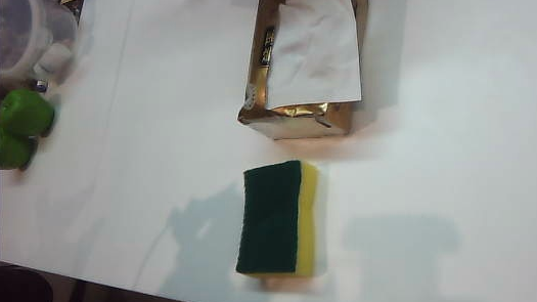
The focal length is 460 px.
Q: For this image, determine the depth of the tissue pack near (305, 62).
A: 0.40 m
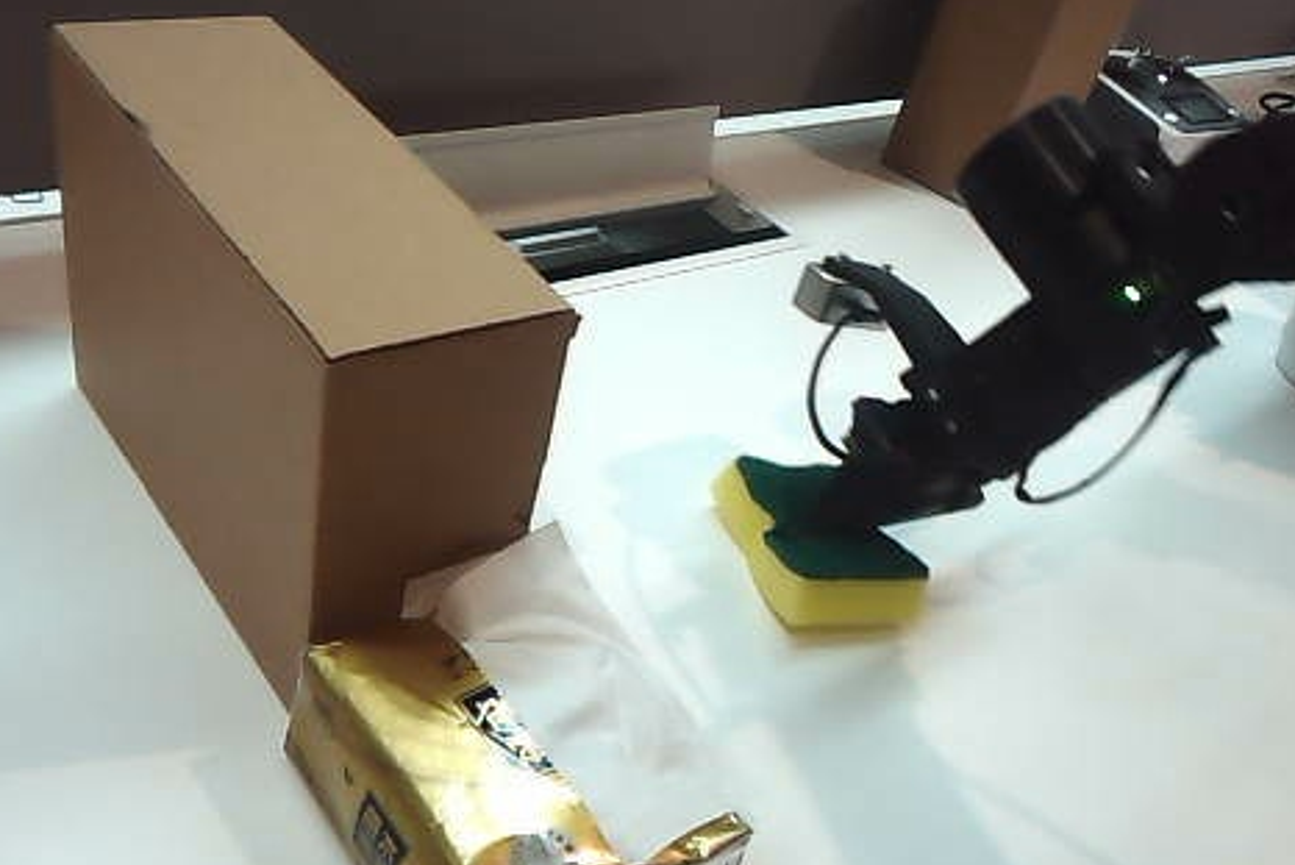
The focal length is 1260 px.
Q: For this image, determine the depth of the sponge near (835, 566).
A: 0.58 m
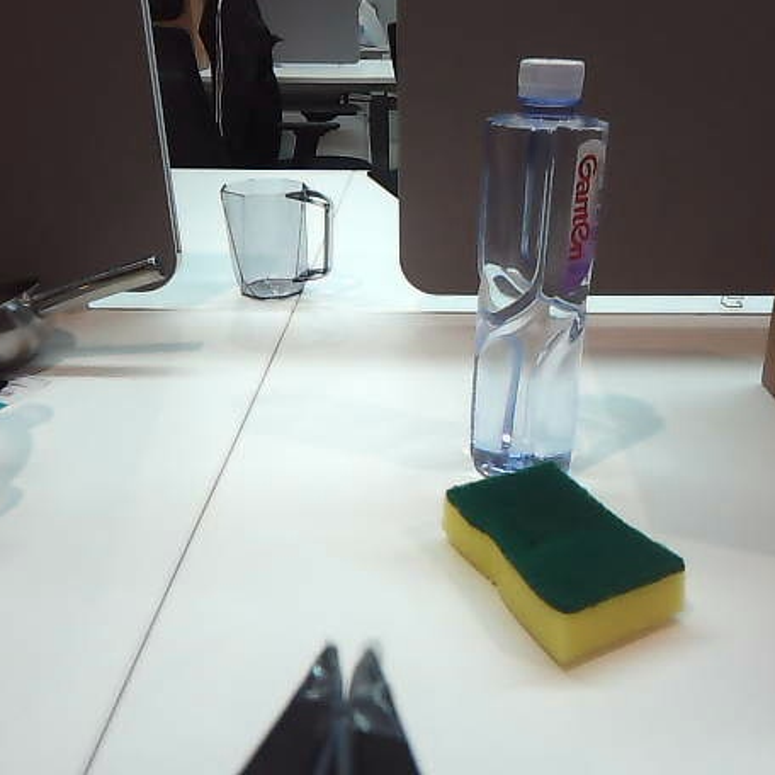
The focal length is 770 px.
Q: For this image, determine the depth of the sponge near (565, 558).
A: 0.35 m
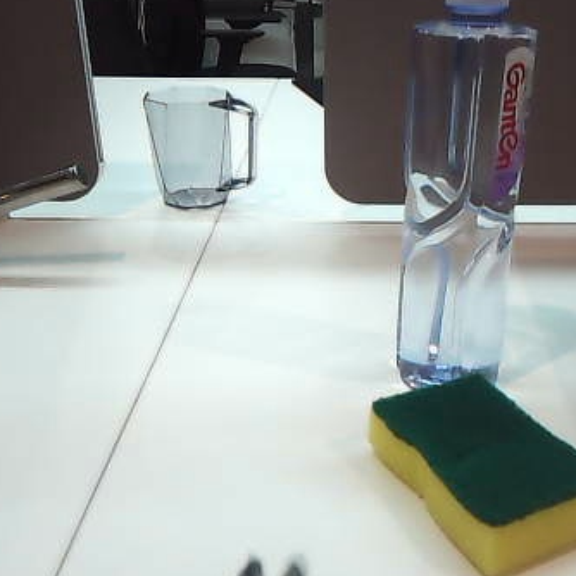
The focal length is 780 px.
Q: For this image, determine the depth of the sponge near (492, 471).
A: 0.35 m
